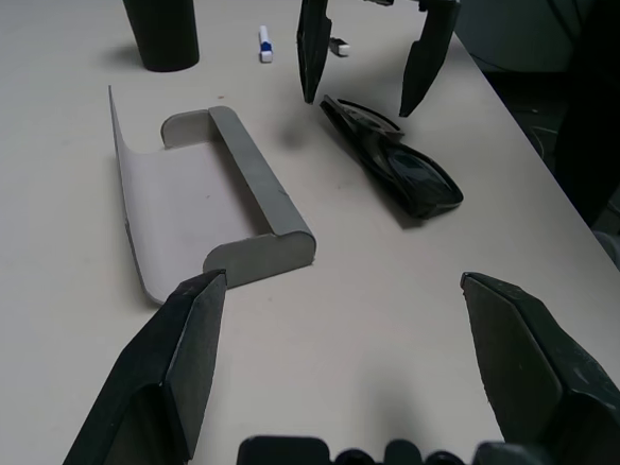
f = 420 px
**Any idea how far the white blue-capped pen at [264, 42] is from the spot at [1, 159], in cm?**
27.9 cm

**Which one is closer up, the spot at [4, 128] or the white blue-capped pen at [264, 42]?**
the spot at [4, 128]

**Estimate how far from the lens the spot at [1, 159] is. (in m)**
0.299 m

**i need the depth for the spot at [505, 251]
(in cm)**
21.9 cm

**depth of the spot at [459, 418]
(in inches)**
6.0 in

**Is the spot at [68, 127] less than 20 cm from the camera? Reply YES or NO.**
NO

